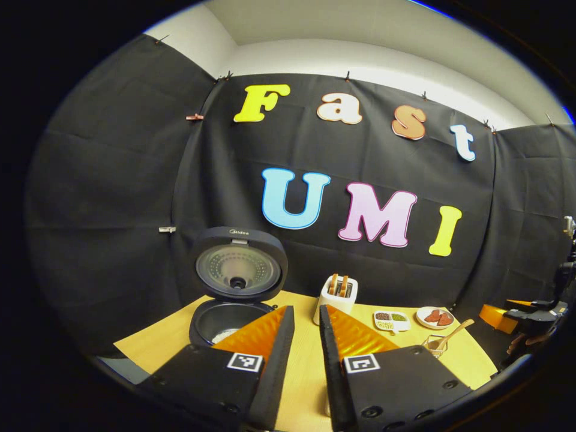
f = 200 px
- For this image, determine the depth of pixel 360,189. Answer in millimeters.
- Approximately 872 millimeters.
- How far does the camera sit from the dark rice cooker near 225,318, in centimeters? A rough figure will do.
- Estimated at 44 centimeters.
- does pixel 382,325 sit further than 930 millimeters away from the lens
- No
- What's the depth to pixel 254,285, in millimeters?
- Estimated at 475 millimeters.
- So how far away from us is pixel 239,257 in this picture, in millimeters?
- The depth is 429 millimeters.
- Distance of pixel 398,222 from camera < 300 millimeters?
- No
